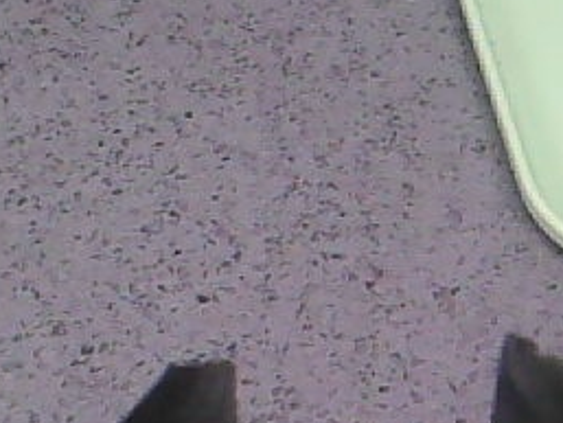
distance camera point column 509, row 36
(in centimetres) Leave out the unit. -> 32.7
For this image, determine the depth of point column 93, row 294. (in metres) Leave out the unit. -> 0.287
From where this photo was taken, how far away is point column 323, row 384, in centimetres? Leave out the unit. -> 27.2
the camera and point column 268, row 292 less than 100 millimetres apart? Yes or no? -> no
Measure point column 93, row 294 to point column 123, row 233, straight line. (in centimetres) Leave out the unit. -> 2.0
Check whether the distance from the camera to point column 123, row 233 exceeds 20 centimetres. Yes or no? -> yes
